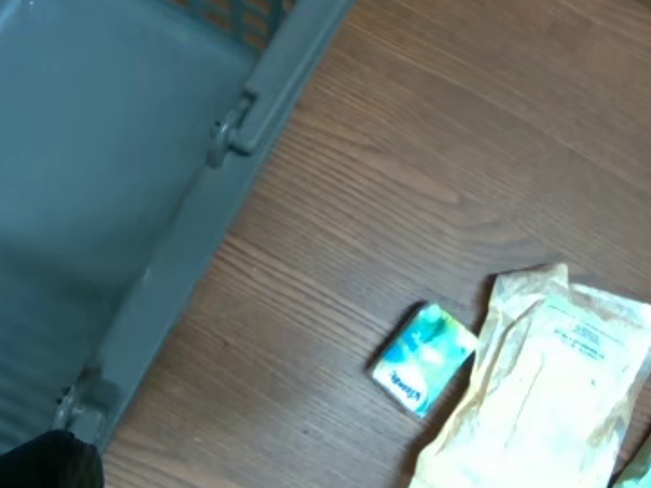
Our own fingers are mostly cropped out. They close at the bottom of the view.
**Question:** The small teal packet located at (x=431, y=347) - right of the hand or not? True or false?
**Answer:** true

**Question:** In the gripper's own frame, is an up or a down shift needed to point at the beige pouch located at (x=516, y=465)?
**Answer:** down

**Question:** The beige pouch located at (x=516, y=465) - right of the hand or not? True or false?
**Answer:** true

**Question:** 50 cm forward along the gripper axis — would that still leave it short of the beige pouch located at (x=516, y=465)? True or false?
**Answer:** false

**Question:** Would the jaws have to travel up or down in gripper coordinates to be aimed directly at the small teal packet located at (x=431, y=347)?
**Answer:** down

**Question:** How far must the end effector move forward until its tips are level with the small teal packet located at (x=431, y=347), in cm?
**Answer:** approximately 29.6 cm

